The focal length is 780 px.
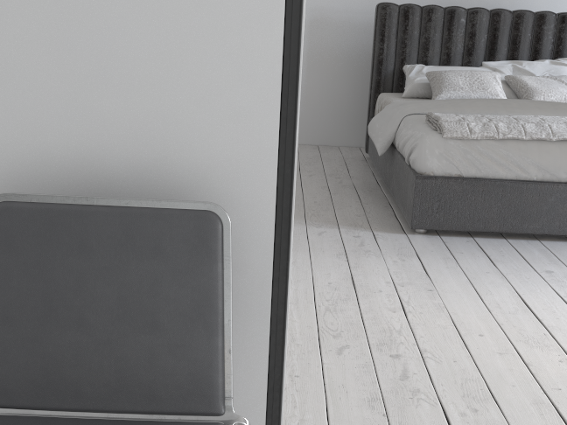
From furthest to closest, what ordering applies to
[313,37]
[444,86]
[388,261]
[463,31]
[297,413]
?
[313,37], [463,31], [444,86], [388,261], [297,413]

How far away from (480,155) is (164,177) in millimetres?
2769

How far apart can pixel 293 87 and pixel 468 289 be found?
193cm

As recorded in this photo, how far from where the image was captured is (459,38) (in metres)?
5.74

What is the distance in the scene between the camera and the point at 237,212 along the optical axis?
4.72 feet

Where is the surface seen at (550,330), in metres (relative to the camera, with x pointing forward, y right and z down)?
(2.89, 1.00, 0.44)

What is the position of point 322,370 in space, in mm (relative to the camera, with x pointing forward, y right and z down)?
(2513, 127, 514)

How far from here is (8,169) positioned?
1.42 metres

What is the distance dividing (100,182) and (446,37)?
4.75 m

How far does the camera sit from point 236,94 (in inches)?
54.4

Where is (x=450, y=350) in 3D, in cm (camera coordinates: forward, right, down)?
(268, 58, 48)

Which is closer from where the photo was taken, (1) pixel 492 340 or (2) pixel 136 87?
(2) pixel 136 87

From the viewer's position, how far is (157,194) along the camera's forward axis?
1.43m

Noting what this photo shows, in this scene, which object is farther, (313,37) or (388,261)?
(313,37)

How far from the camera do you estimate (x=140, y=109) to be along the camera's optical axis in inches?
54.6

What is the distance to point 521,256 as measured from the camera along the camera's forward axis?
3.78 meters

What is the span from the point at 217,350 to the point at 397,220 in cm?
306

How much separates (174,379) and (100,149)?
43cm

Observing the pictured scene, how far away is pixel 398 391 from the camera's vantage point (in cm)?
237

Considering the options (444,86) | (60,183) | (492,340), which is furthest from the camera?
(444,86)

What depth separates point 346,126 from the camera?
6.42m

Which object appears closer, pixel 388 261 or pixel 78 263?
pixel 78 263

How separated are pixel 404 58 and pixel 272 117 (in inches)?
180
